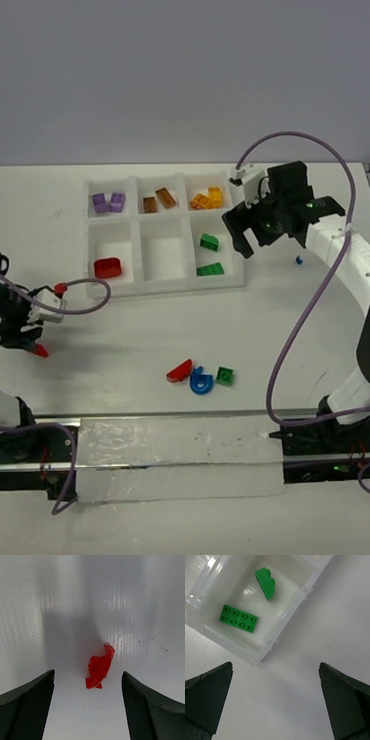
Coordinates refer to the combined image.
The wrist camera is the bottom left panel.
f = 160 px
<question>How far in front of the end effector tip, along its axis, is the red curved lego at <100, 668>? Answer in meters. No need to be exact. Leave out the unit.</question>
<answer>0.02</answer>
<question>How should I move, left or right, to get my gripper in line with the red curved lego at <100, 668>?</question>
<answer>right</answer>
